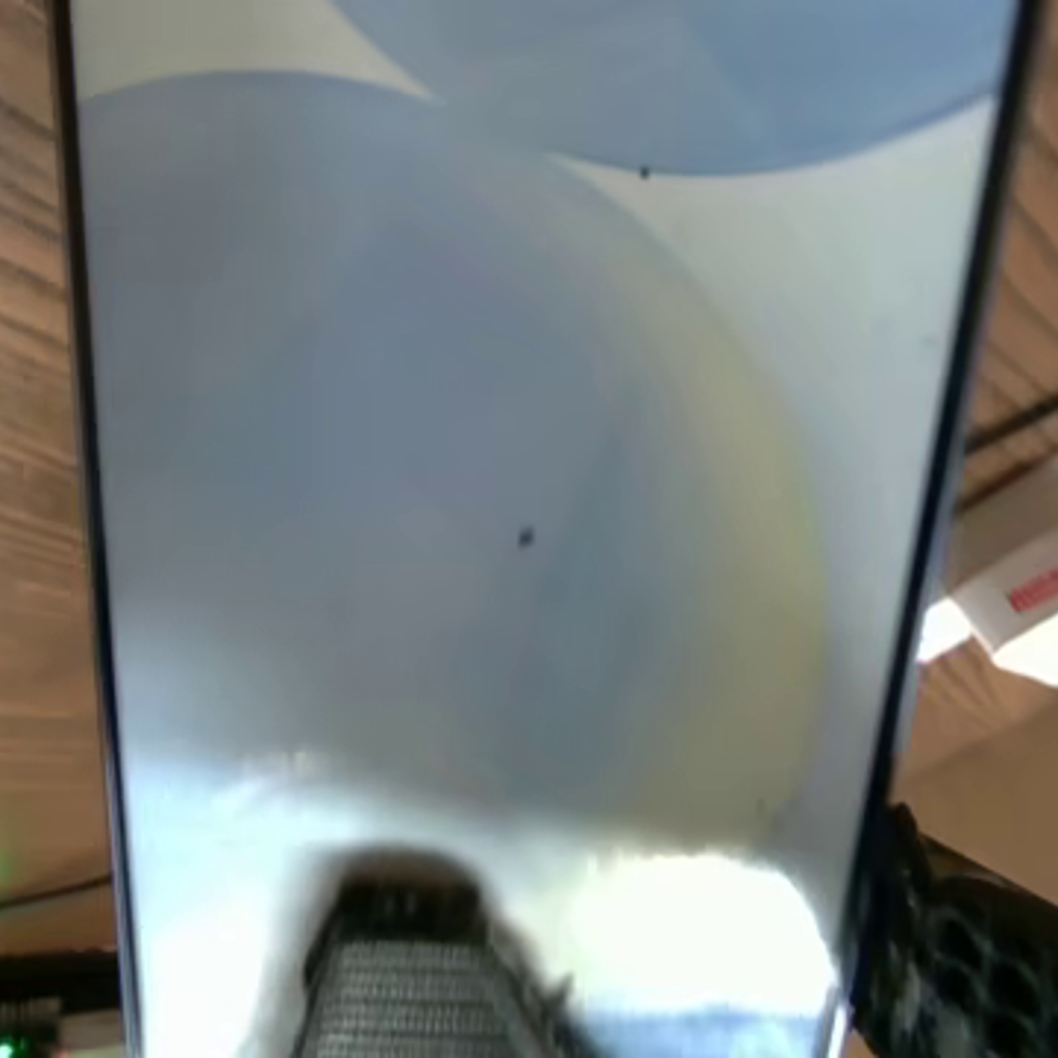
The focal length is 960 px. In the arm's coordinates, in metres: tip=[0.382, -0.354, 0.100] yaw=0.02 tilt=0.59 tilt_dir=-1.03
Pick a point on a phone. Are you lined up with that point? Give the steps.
Phone: pixel (533, 260)
Where the gripper would land: (384, 838)
Error right in the picture ~ 0.022 m
Error up in the picture ~ 0.047 m
Picture right, in the arm's axes = (cos(yaw), sin(yaw)) = (cos(0.02), sin(0.02)) = (1.000, 0.020)
Picture up, in the arm's axes = (-sin(yaw), cos(yaw)) = (-0.020, 1.000)
Move = error right * picture right + error up * picture up = 0.022 * (1.000, 0.020) + 0.047 * (-0.020, 1.000) = (0.021, 0.047) m
Goal = tip + move = (0.382, -0.354) + (0.021, 0.047) = (0.403, -0.307) m
Length of the move = sqrt(0.021**2 + 0.047**2) = 0.051 m
Lined up (within 0.02 m)? 0.051 >= 0.02, so no
